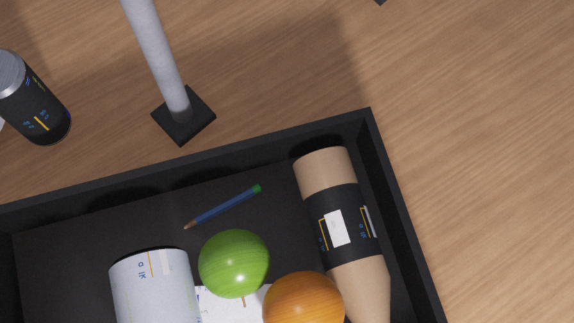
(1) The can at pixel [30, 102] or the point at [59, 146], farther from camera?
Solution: point at [59, 146]
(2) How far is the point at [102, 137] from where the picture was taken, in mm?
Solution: 651
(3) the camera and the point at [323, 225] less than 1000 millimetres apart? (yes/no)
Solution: Yes
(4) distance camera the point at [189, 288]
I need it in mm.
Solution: 530
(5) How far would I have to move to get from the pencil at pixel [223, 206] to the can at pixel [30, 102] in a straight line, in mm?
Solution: 215
